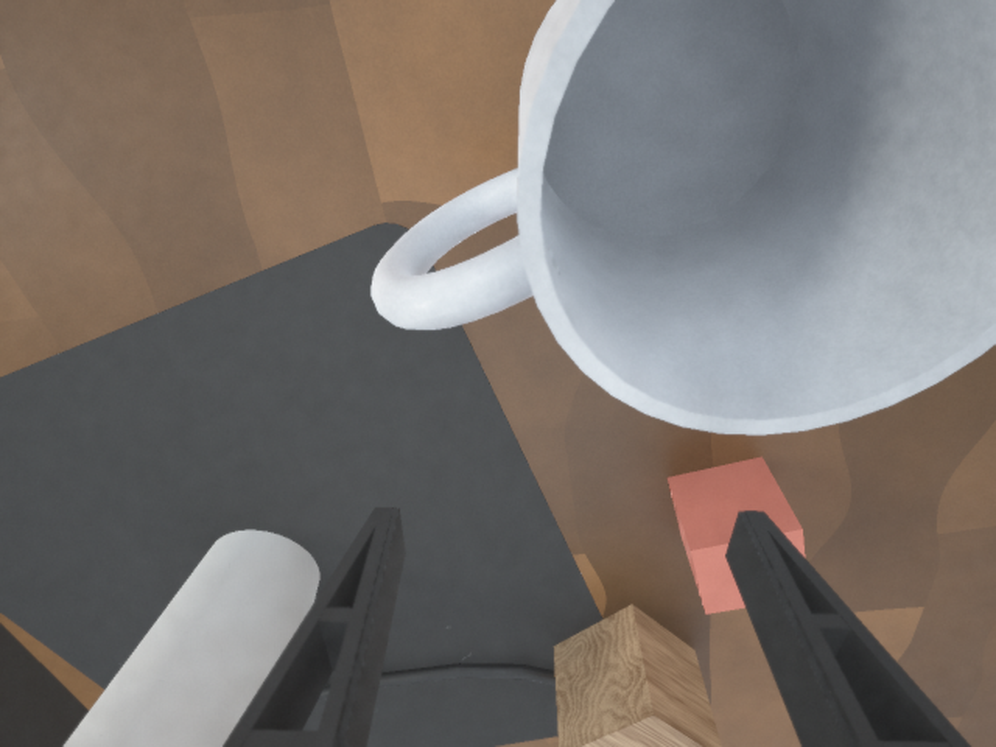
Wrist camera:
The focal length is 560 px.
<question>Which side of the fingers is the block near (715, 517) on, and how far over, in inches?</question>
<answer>Looks like 2.5 inches right.</answer>
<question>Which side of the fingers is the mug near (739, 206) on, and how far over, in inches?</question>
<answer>Looks like 2.1 inches right.</answer>
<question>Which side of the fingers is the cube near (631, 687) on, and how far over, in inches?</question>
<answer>Looks like 1.7 inches right.</answer>
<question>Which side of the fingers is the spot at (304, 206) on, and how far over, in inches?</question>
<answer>Looks like 2.9 inches left.</answer>
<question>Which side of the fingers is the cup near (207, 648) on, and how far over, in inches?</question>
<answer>Looks like 4.4 inches left.</answer>
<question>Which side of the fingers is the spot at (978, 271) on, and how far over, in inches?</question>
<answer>Looks like 2.3 inches right.</answer>
